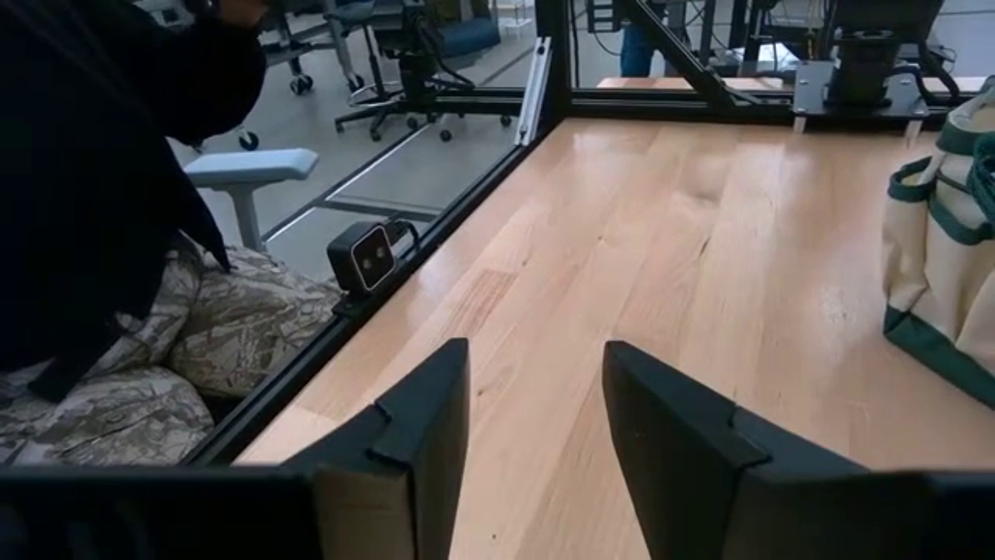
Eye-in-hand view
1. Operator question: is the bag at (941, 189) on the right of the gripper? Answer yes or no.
Yes.
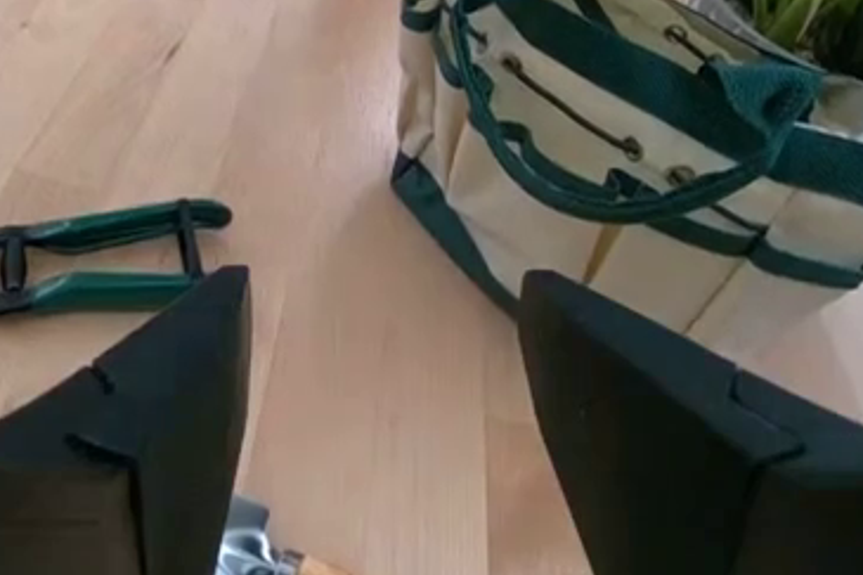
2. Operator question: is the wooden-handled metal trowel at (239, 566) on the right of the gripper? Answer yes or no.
No.
